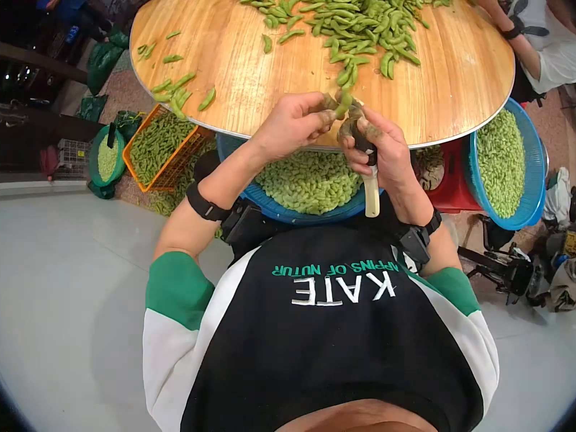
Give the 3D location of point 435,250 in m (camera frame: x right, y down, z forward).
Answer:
(0.249, 0.060, 0.311)

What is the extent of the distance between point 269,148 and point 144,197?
4.218 feet

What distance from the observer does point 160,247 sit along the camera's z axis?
0.957 ft

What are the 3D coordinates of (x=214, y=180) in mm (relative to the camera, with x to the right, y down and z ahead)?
(-94, -45, 271)

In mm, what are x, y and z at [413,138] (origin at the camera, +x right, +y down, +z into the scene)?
(204, -125, 303)

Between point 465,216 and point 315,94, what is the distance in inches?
48.61

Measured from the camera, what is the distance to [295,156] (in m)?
0.538

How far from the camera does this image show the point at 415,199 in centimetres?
27.5

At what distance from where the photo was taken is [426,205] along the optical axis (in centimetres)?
28.0

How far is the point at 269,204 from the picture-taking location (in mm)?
496

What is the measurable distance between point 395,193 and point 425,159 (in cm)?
93.1

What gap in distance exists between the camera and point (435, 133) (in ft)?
0.970

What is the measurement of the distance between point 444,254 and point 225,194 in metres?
0.361

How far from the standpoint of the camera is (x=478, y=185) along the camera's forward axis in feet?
1.358

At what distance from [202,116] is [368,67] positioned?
30.3 centimetres

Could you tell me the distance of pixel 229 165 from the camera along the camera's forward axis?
265 mm

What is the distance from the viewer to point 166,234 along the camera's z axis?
286mm
